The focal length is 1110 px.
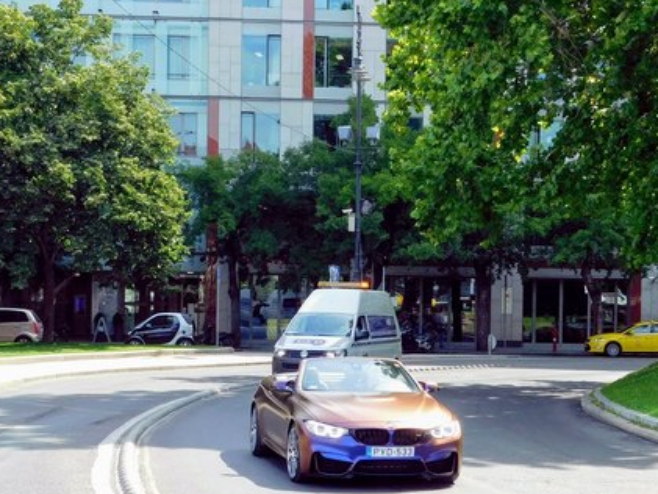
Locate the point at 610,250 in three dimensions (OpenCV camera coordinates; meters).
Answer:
(11.41, 0.15, 44.39)

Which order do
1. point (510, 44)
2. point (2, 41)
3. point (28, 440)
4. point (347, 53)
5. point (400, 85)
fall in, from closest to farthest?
point (28, 440) → point (510, 44) → point (400, 85) → point (2, 41) → point (347, 53)

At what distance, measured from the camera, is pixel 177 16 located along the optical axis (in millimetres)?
51957

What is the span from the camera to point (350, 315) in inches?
1003

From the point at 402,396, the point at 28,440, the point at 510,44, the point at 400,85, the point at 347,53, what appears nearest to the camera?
the point at 402,396

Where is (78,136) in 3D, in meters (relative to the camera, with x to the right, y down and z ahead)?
(-8.97, -3.95, 40.43)

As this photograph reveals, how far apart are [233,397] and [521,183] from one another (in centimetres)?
731

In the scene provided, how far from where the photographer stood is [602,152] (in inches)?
866

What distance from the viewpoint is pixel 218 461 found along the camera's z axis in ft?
42.8

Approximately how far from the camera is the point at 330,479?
38.8 ft

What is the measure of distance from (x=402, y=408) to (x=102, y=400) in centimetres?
1101

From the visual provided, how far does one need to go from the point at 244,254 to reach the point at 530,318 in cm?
1430

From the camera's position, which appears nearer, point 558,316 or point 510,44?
point 510,44

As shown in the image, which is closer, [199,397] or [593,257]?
[199,397]

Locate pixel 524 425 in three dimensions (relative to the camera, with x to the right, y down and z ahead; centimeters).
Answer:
(318, 292, 1783)

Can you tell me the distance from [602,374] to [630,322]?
2037 cm

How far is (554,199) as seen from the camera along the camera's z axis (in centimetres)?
2244

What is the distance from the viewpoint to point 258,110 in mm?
51823

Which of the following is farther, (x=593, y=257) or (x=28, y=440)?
(x=593, y=257)

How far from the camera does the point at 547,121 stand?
21.4m

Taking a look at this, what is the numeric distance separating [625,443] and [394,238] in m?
30.1

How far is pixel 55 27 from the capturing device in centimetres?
4286

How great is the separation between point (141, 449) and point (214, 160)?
33174mm
